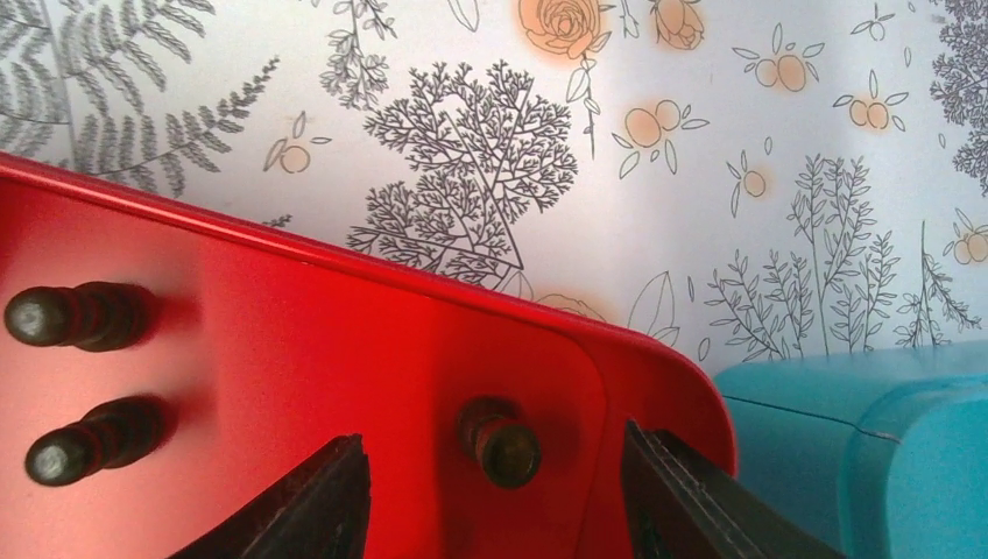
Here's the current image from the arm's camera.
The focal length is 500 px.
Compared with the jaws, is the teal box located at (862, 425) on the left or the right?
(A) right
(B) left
(A) right
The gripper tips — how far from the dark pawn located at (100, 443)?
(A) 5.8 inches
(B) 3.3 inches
(B) 3.3 inches
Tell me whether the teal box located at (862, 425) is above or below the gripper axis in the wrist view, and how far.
up: 0.1 inches
